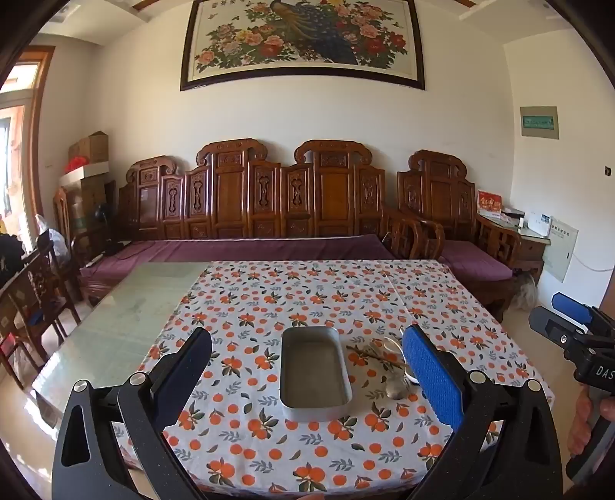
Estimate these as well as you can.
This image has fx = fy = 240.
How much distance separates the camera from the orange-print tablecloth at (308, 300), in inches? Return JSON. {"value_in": 27.7}
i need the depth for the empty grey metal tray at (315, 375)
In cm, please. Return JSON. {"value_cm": 44.7}
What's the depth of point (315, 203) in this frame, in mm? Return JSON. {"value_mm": 1522}
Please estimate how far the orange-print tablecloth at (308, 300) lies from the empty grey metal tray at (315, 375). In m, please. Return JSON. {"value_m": 0.281}
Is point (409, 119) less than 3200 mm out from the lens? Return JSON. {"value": true}
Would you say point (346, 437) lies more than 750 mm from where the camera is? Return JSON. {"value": false}
